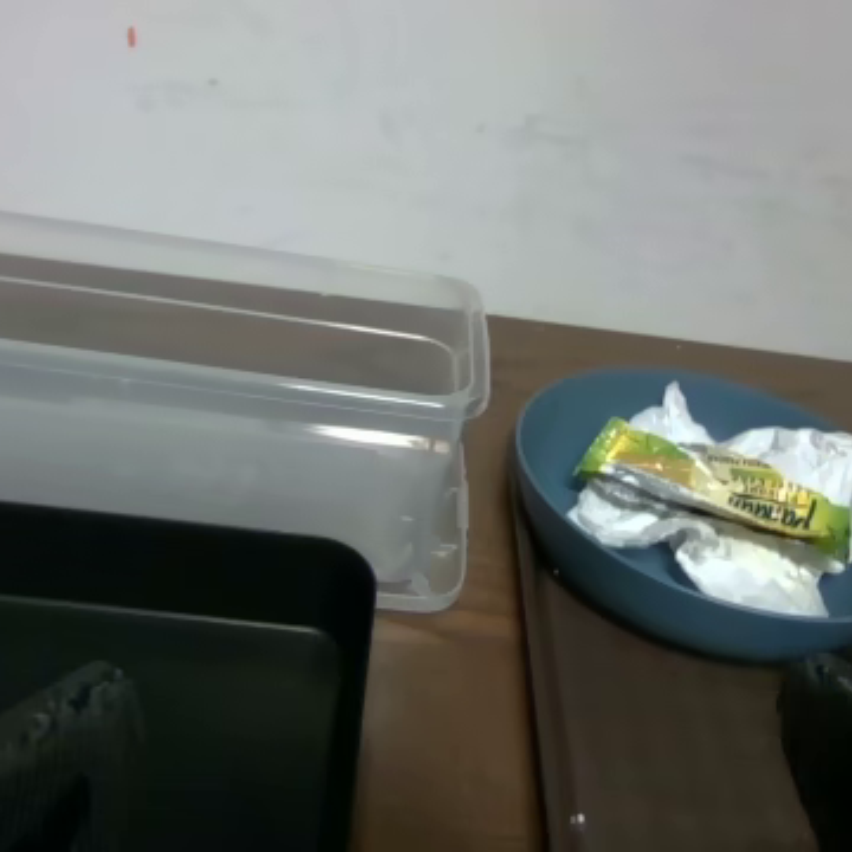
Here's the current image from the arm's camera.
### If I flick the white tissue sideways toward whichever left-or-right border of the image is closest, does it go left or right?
right

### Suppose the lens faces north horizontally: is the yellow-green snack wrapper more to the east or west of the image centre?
east

